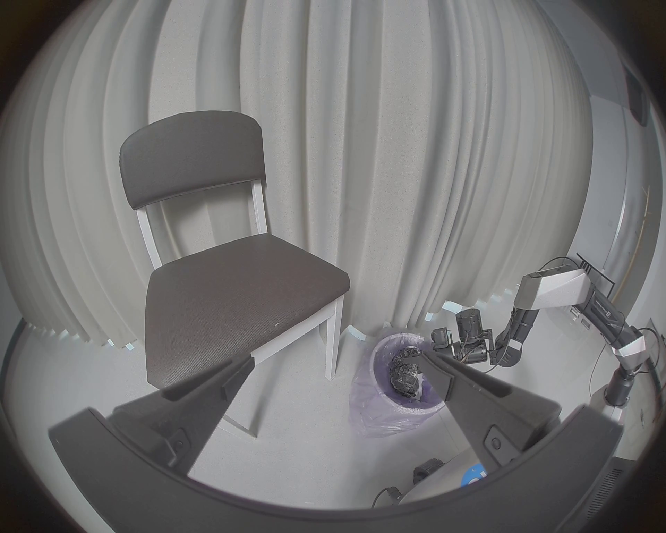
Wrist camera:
What's the distance to pixel column 251, row 177 from the camera position? No need to be exact.
Answer: 47 centimetres
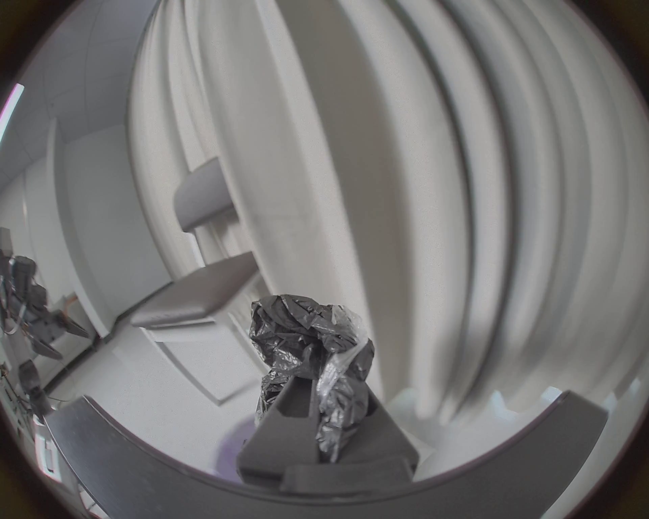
What's the distance to pixel column 251, row 199 from the camera position? No need to be exact.
Answer: 30 centimetres
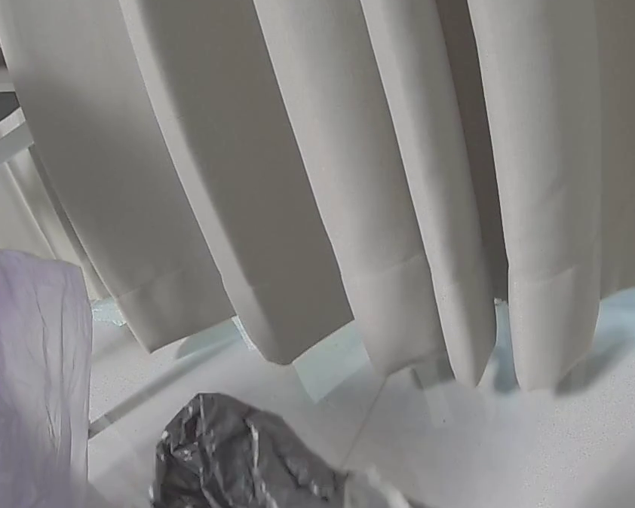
What's the distance to pixel column 237, row 127 from the camera position? No need to be exact.
Answer: 28 centimetres
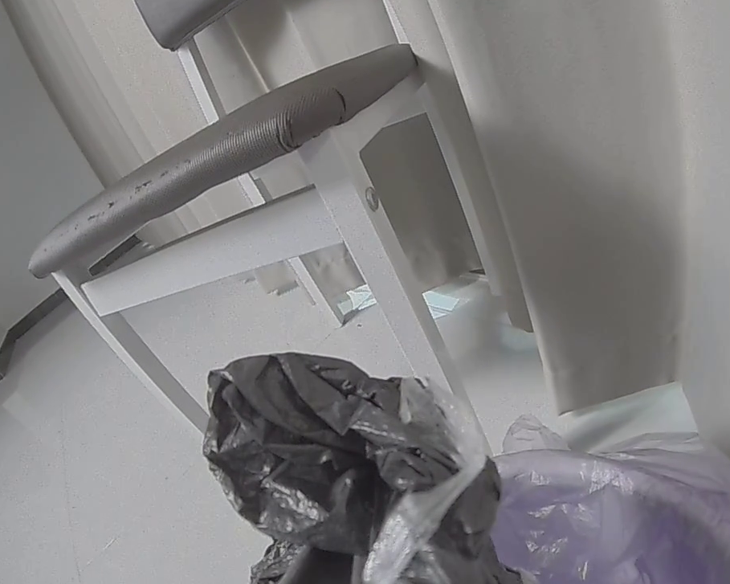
What's the distance to pixel column 511, row 83 from the camera position? No need to be exact.
Answer: 26 centimetres
